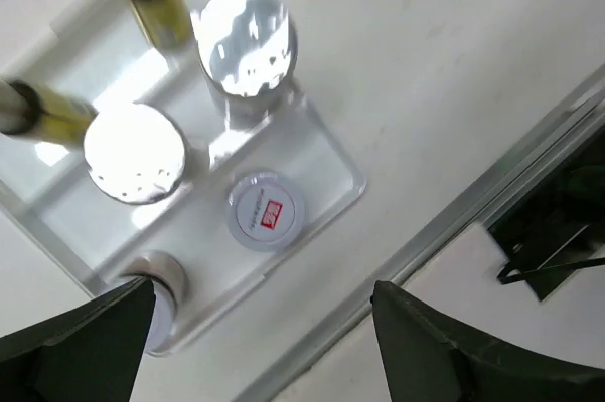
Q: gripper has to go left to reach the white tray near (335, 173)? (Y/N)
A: N.
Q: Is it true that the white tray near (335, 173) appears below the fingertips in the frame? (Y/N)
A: N.
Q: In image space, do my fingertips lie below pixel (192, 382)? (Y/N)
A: N.
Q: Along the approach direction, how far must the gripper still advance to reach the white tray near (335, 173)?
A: Approx. 223 mm.
